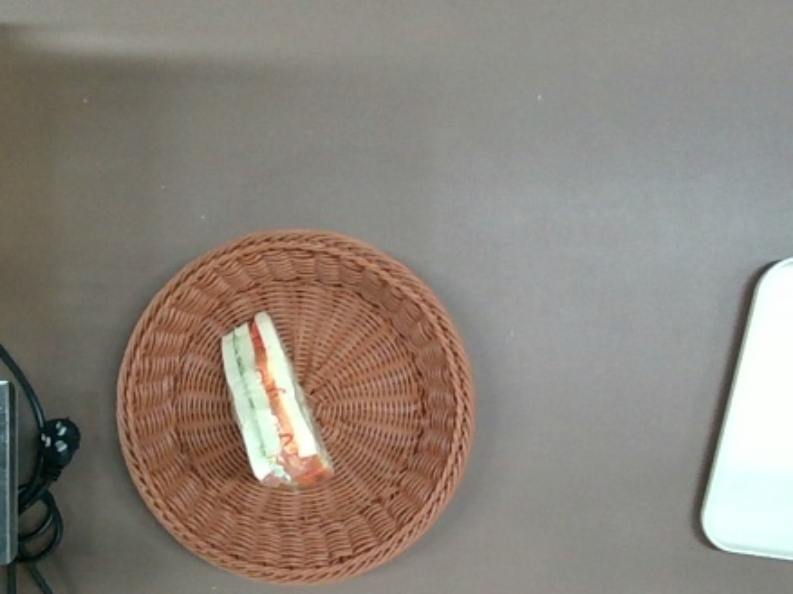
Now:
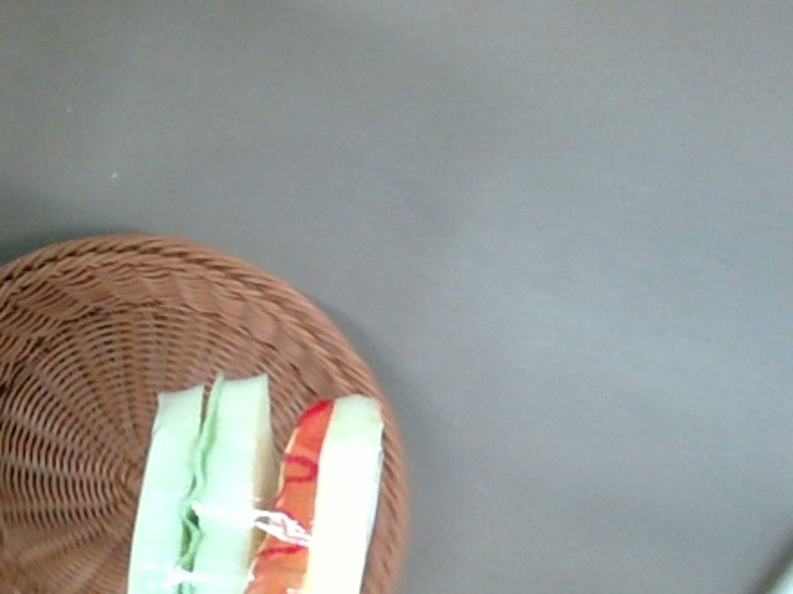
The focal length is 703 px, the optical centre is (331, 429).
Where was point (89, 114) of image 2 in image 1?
[176, 184]
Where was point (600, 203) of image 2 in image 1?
[516, 115]
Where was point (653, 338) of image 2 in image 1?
[586, 188]
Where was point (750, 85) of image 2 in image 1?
[581, 7]
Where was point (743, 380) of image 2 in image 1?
[659, 193]
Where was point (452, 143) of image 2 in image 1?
[407, 115]
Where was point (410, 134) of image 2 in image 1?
[379, 120]
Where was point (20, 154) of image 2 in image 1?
[141, 225]
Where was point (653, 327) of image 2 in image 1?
[583, 181]
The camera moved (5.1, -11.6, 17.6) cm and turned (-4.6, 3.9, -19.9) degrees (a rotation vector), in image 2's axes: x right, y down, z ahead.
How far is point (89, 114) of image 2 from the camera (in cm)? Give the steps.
In image 1: (176, 184)
Lens distortion: small
With the camera's turn undone = (176, 184) rotated by (4.6, -3.9, 19.9) degrees = (228, 67)
Disparity in x = 228 - 89 = 139 px
Pixels from centre = 228 - 331 = -103 px
Depth = (focal length * move right - pixels from centre * move ahead) / disparity = (703 * 5.1 - (-103) * 17.6) / 139 = (3585.3 - (-1812.8)) / 139 = 5398.1 / 139 = 38.8 cm
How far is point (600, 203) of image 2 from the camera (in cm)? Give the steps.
In image 1: (516, 115)
Lens distortion: small
With the camera's turn undone = (516, 115) rotated by (4.6, -3.9, 19.9) degrees = (578, 129)
Disparity in y = 129 - 203 = -74 px
Pixels from centre = 129 - 429 = -300 px
Depth = (focal length * move down - pixels from centre * move ahead) / disparity = (703 * (-11.6) - (-300) * 17.6) / (-74) = (-8154.8 - (-5280)) / (-74) = -2874.8 / (-74) = 38.8 cm
